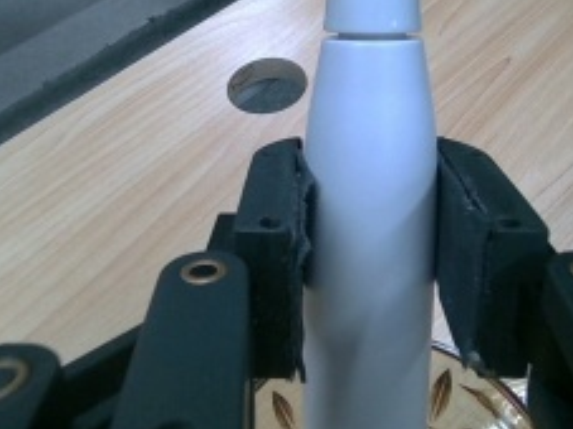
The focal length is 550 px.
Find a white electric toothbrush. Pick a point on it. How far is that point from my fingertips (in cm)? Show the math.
Where the fingertips would meet: at (357, 190), depth ≈ 11.4 cm
White electric toothbrush: at (372, 129), depth ≈ 8.9 cm
Ahead = object depth − fingertip depth = 8.9 − 11.4 = -2.5 cm
Right of the fingertips ≈ 0.0 cm
Down from the fingertips ≈ -1.1 cm
Total distance = √(ahead² + right² + down²) = √((-2.5)² + 0.0² + (-1.1)²) = 2.7 cm
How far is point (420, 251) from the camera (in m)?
0.093
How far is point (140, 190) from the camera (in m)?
0.294
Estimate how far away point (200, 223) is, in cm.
27.7
